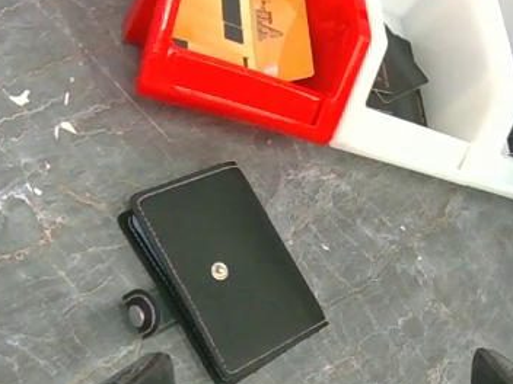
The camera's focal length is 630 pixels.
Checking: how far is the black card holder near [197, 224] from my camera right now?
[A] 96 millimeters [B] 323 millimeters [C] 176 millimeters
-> [B] 323 millimeters
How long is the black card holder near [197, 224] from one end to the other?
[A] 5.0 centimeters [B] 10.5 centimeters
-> [B] 10.5 centimeters
